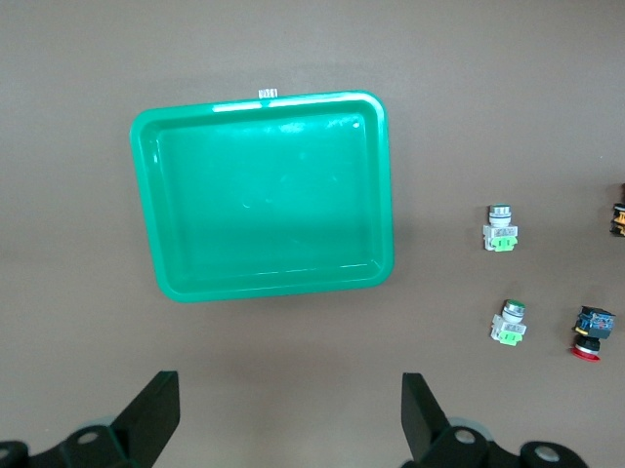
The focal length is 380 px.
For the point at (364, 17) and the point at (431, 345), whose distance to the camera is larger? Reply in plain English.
Comparing how far the point at (364, 17) and the point at (431, 345) are from the camera, the farther is the point at (431, 345).
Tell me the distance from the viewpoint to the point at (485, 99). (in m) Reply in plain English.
Seen from the camera, the point at (485, 99) lies at a depth of 0.505 meters.
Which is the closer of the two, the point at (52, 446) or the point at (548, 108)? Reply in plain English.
Measured from the camera, the closer of the point at (52, 446) and the point at (548, 108) is the point at (548, 108).
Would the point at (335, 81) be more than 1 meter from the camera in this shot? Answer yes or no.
no
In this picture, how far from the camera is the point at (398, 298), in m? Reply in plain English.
The depth at the point at (398, 298) is 0.569 meters.
